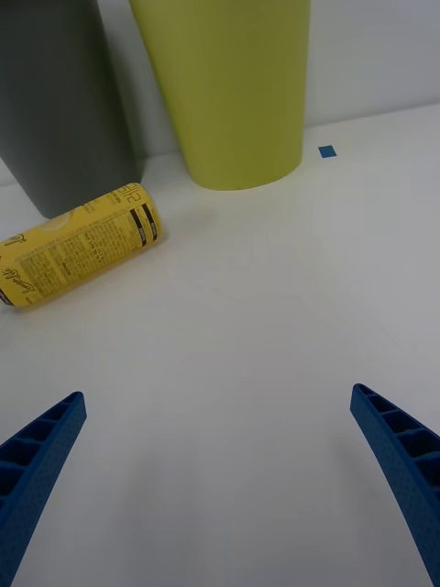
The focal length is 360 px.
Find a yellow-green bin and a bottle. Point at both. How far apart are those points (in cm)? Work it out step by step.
Yellow-green bin: at (229, 83), depth ≈ 35.9 cm
Bottle: at (77, 243), depth ≈ 33.3 cm
Offset across the image ≈ 21.7 cm
Depth offset = 35.9 - 33.3 = 2.6 cm
Straight-line distance = sqrt(offset across the image^2 + depth offset^2) = sqrt(21.7^2 + 2.6^2) = 21.9 cm
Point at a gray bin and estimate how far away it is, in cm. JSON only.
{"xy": [54, 101], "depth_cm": 37.9}
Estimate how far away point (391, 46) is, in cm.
49.3
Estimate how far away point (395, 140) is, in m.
0.476
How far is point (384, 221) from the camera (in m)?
0.351
